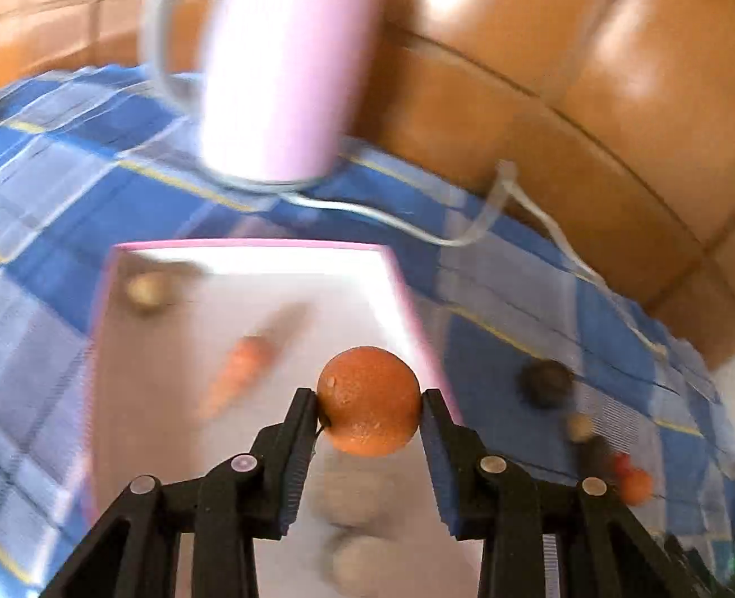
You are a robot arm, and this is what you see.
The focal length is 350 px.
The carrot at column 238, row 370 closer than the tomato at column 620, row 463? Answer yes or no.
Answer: yes
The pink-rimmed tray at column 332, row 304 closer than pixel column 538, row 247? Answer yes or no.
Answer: yes
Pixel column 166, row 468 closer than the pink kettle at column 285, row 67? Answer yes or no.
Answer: yes
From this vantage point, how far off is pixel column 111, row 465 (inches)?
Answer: Around 4.8 in.
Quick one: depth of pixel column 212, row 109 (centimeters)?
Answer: Close to 22.6 cm.
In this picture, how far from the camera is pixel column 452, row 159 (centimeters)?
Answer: Roughly 41.1 cm.
